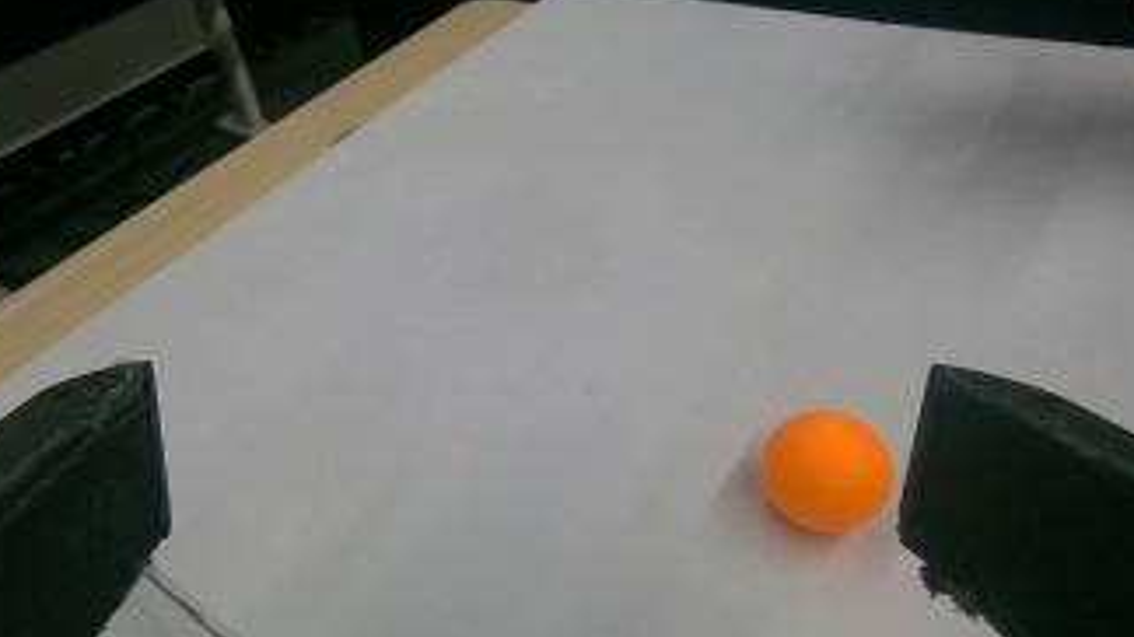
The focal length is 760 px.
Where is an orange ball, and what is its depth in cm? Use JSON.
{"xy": [827, 463], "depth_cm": 23.8}
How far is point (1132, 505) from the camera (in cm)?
6.4
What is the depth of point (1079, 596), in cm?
6.9
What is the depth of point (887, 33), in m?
0.516
